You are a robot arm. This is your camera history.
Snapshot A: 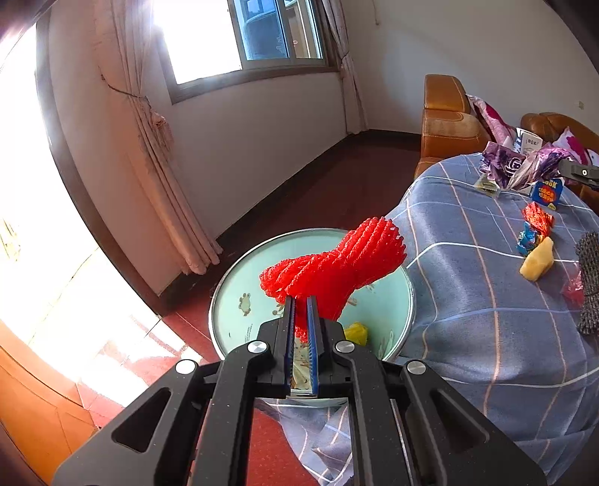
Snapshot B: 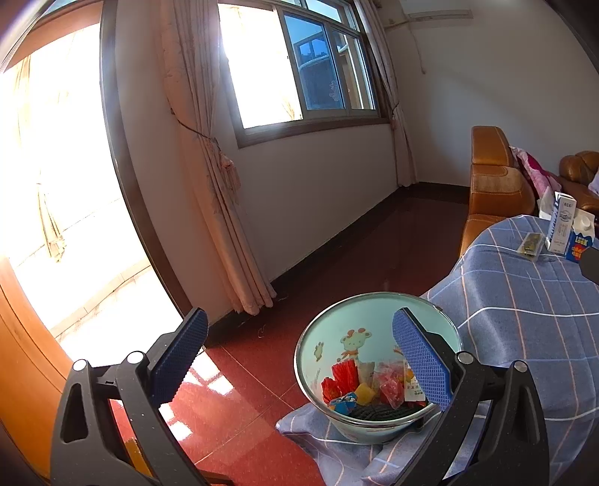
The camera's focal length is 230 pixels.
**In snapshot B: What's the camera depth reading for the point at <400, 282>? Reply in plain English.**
The z-distance from the camera to the point at <400, 282> is 1261 mm.

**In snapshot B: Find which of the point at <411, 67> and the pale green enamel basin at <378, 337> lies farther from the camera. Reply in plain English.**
Checking the point at <411, 67> against the pale green enamel basin at <378, 337>, the farther from the camera turns out to be the point at <411, 67>.

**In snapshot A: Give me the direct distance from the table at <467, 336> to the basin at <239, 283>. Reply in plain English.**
Measured in 3D, the distance from the table at <467, 336> to the basin at <239, 283> is 279 mm.

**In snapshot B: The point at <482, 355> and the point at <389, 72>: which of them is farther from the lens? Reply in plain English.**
When the point at <482, 355> and the point at <389, 72> are compared by camera distance, the farther is the point at <389, 72>.

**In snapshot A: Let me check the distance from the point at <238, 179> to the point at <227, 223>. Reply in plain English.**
Straight-line distance, the point at <238, 179> to the point at <227, 223>: 264 mm.

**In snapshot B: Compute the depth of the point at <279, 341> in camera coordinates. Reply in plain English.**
Seen from the camera, the point at <279, 341> lies at a depth of 1064 mm.

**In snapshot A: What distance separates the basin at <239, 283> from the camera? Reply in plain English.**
As far as I can tell, the basin at <239, 283> is 298 mm from the camera.

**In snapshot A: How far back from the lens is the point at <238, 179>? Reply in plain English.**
The point at <238, 179> sits 1264 mm from the camera.

